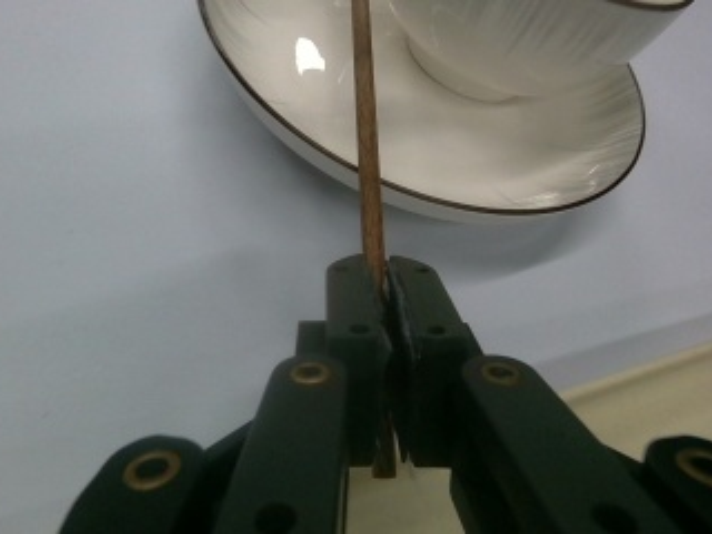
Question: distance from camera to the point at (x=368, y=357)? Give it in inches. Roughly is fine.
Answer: 3 in

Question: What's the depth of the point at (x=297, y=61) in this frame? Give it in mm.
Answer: 189 mm

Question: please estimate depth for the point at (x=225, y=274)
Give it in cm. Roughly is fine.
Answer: 14 cm

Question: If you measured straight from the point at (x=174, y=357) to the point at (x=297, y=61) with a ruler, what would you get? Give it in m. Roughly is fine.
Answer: 0.12 m

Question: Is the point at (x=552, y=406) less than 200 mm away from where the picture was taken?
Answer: yes

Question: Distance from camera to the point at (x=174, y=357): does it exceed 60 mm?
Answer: yes

